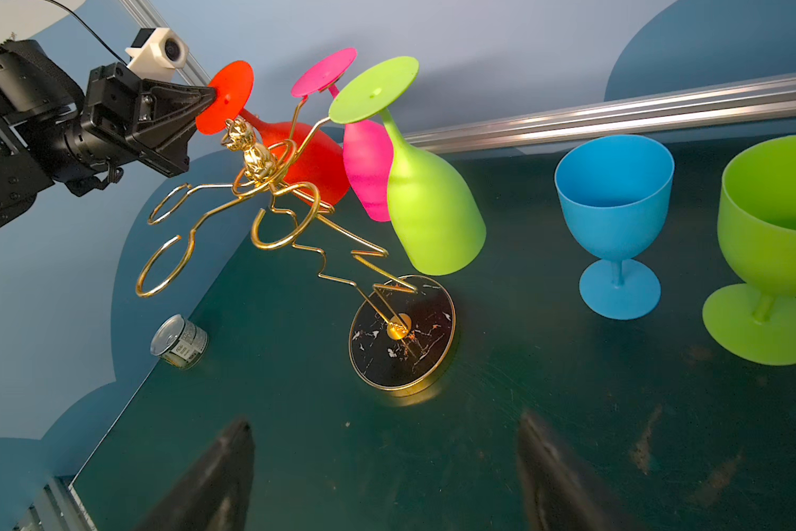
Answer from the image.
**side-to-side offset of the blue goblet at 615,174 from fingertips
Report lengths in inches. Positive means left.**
-9.0

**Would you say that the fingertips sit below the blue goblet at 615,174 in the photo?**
yes

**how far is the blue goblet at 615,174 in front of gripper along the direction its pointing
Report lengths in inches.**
10.1

